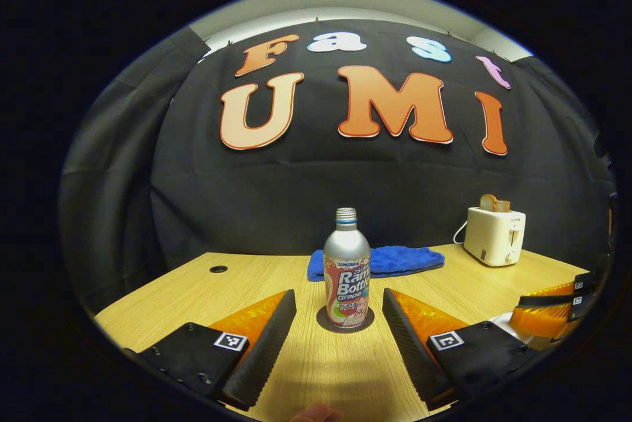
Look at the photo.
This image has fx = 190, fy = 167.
Input: Is the bottle near <346, 251> too wide for a 10 cm grip?
A) Yes
B) No
Output: B
Input: Judging by depth from the camera, is the bottle near <346, 251> closer or farther than the towel near <395, 259>?
A) farther
B) closer
Output: B
